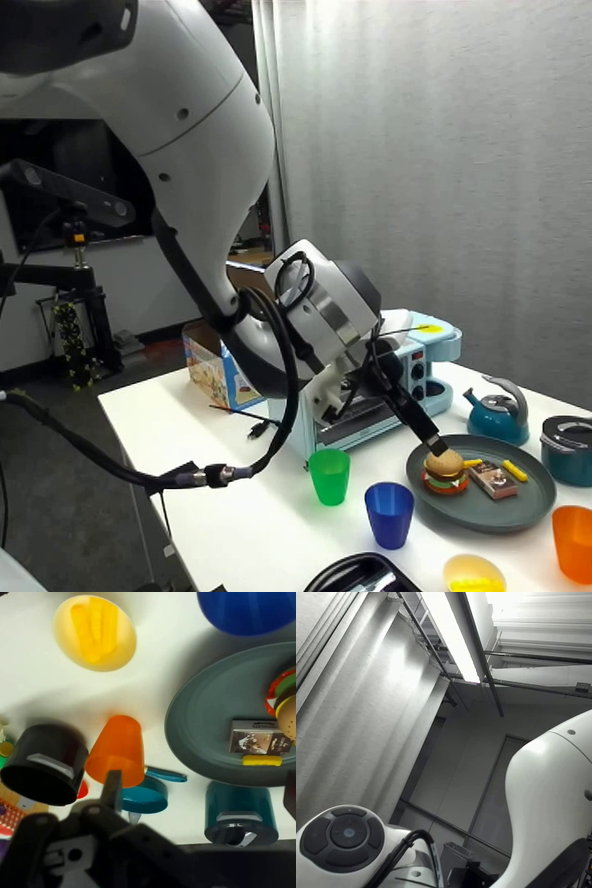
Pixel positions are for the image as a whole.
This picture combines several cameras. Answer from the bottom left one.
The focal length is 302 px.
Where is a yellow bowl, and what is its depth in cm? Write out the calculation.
Pixel: (126, 643)
Opposite edges: (53, 633), (135, 633)
Apparent span = 135 − 53 = 82 px
True span ≈ 8.2 cm
Distance = focal length × true span ÷ apparent span = 302 × 8.2 ÷ 82 = 30.2 cm
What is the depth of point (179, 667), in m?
0.36
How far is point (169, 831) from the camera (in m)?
0.78
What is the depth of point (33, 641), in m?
0.35
